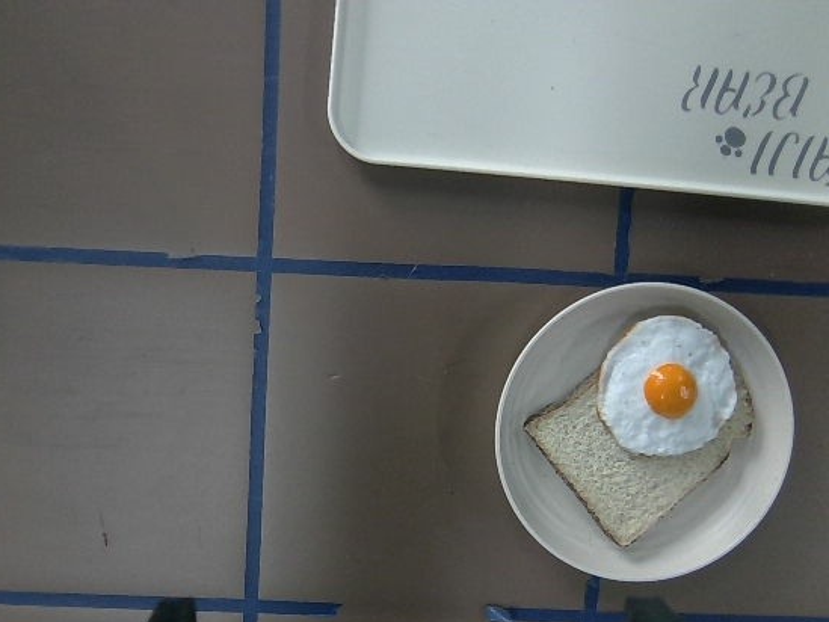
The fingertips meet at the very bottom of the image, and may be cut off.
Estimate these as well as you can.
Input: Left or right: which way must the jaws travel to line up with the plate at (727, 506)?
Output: right
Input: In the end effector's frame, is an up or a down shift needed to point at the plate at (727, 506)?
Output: down
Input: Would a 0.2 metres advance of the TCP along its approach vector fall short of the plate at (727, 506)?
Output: yes
